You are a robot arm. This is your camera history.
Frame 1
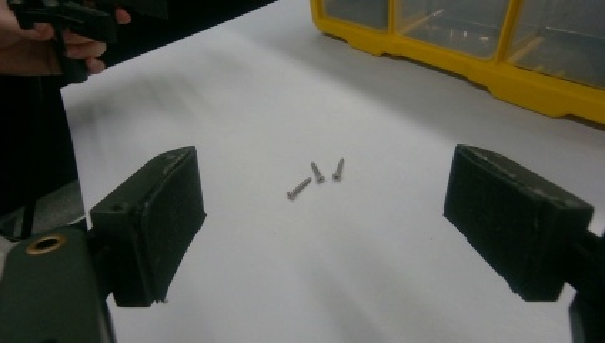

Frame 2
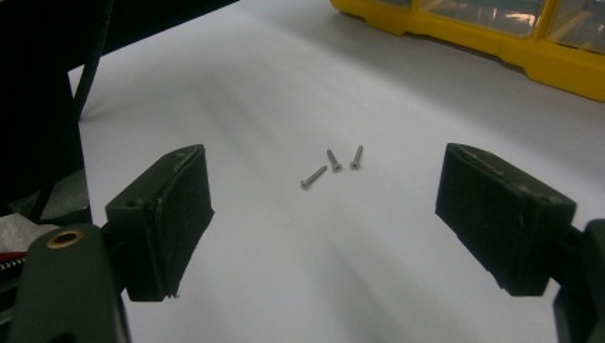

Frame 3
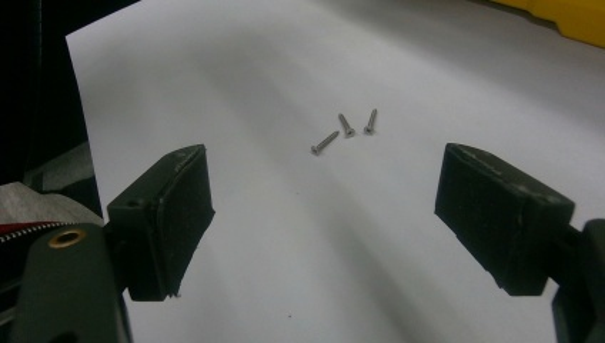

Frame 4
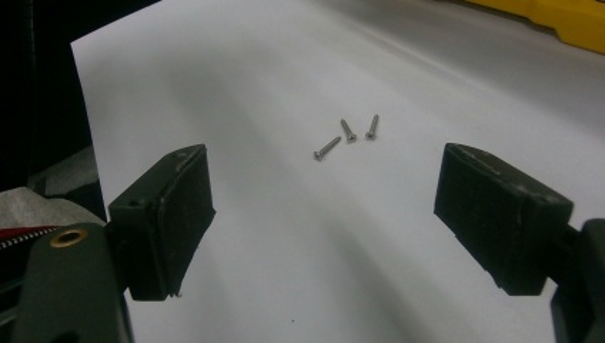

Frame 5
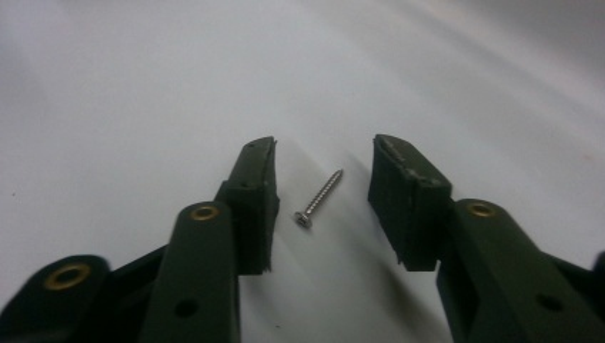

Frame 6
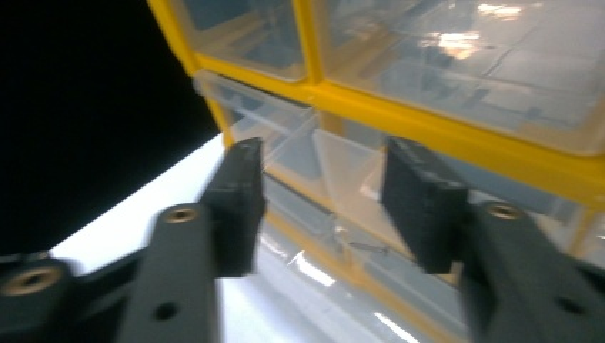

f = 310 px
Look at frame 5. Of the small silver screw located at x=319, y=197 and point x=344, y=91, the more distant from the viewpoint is point x=344, y=91.
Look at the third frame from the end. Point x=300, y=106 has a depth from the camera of 0.25 m.
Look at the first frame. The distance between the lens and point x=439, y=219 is 0.20 m.
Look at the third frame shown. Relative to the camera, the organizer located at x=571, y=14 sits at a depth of 0.21 m.
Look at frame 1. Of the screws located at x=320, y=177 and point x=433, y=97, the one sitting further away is point x=433, y=97.
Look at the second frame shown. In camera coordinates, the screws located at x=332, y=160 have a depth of 0.23 m.
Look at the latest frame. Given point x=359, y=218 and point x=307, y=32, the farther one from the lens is point x=359, y=218.
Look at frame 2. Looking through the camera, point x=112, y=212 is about 0.07 m away.
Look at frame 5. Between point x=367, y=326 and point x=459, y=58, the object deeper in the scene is point x=459, y=58.
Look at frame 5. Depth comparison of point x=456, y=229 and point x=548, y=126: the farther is point x=548, y=126.
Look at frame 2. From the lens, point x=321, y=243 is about 0.18 m away.
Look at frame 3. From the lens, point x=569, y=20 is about 0.22 m away.
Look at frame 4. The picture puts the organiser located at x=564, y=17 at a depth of 0.22 m.
